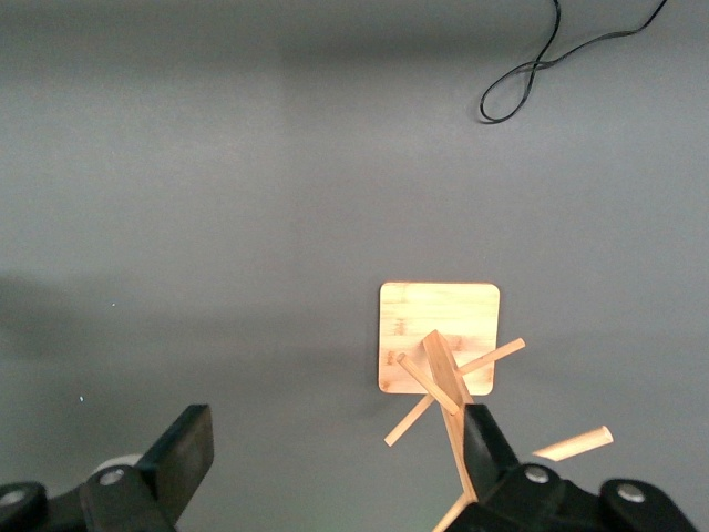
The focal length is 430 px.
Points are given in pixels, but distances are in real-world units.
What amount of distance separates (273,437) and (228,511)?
150mm

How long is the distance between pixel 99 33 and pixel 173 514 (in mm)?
625

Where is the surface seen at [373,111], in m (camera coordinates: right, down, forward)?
(0.021, -0.200, 0.547)

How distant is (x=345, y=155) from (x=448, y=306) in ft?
0.794

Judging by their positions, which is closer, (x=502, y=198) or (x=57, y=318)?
(x=502, y=198)

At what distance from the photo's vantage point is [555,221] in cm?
56.2

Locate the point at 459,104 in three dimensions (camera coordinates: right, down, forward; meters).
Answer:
(0.129, -0.206, 0.540)

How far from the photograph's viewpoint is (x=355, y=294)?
591 mm

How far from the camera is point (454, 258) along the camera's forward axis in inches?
22.70

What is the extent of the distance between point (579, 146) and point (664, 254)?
18.5 cm

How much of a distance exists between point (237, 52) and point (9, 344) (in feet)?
1.757

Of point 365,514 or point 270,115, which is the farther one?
point 365,514

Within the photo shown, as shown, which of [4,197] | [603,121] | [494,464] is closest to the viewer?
[494,464]

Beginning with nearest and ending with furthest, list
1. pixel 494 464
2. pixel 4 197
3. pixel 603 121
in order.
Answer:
pixel 494 464 → pixel 603 121 → pixel 4 197

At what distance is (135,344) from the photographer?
2.028 ft

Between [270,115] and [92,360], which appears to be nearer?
[270,115]

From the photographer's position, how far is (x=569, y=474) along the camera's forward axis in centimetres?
62.8

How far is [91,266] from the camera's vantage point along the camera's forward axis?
0.600 m

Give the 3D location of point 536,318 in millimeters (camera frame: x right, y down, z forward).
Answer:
(246, 70, 587)

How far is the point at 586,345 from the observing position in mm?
591

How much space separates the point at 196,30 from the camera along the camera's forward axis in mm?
537

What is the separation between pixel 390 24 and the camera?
52.7cm

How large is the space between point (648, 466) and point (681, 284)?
272mm
